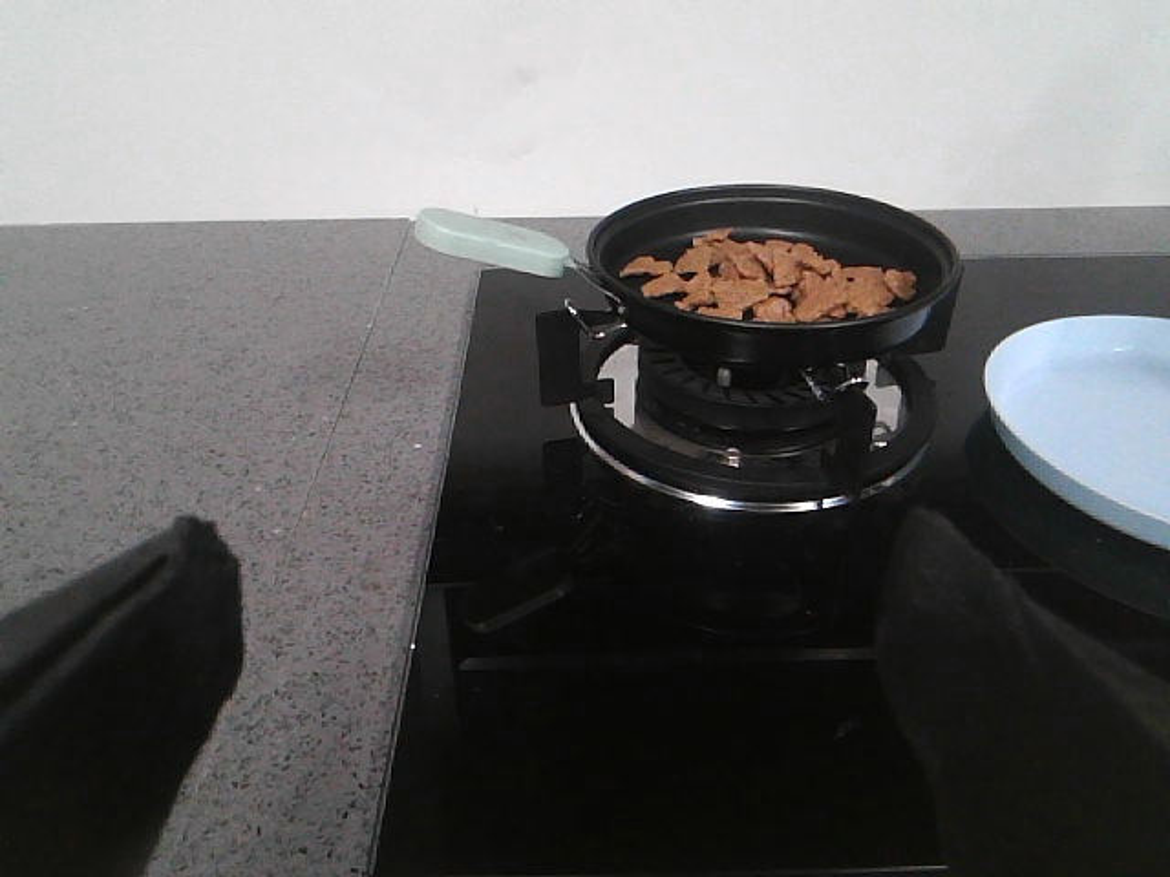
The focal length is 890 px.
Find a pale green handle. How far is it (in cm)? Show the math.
Location: (465, 236)
Opposite edges: (416, 224), (573, 261)
Size in pixels = √((573 - 416)² + (261 - 224)²) = 161 px
Actual size ≈ 6.5 cm
Depth = focal length · actual size / size in pixels = 890 · 6.5 / 161 = 35.9 cm
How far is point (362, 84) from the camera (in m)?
0.627
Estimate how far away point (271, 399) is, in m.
0.472
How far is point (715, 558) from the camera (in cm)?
36.1
